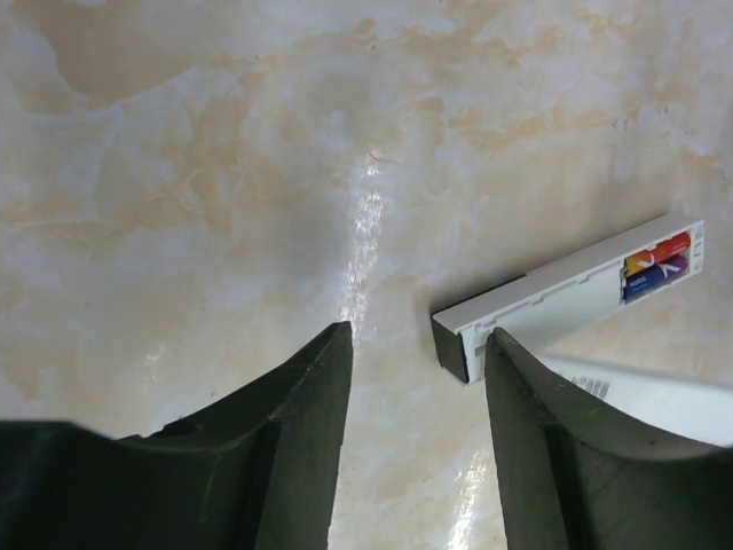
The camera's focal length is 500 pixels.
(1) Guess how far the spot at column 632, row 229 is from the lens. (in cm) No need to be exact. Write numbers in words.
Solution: twenty-four centimetres
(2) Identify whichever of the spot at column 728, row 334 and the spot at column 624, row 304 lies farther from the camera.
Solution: the spot at column 728, row 334
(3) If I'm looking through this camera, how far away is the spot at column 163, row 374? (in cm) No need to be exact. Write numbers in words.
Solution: eighteen centimetres
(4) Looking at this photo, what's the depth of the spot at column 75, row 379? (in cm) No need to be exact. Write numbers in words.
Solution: seventeen centimetres
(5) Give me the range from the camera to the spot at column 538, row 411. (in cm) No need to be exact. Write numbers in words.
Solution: eight centimetres
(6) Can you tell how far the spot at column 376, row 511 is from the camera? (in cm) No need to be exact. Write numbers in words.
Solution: twenty-three centimetres
